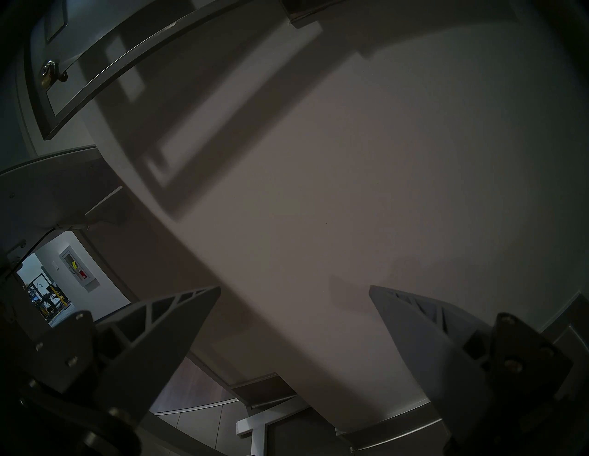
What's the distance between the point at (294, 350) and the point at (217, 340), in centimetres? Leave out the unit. 47.6
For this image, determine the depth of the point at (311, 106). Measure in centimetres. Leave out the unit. 24.5
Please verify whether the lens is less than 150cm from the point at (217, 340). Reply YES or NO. YES.
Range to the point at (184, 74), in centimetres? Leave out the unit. 22.4
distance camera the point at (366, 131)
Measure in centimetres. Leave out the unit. 25.7
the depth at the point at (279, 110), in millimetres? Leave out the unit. 245
